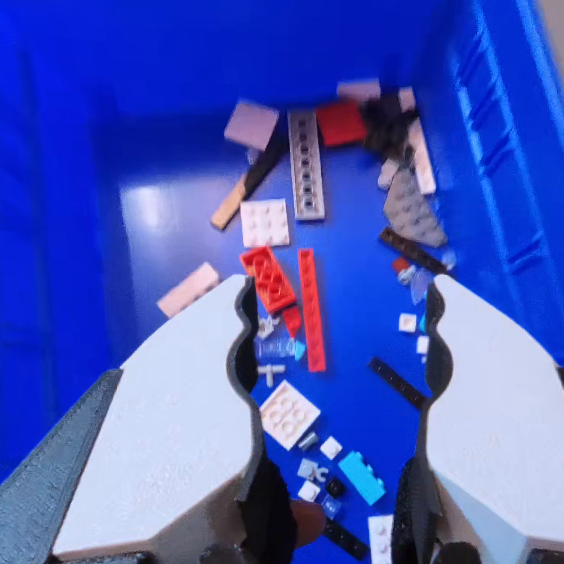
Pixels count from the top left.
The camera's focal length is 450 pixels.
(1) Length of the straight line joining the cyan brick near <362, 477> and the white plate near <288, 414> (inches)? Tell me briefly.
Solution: They're about 1.8 inches apart.
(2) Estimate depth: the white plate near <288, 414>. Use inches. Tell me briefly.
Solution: Roughly 8.7 inches.
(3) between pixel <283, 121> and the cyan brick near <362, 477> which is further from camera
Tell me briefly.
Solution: My answer is pixel <283, 121>.
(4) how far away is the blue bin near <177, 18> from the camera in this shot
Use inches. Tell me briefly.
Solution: Estimated at 8.7 inches.
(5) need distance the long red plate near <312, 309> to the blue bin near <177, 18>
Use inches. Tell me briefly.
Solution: Best guess: 5.7 inches.
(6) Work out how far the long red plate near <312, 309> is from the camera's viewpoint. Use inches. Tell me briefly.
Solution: 9.2 inches.
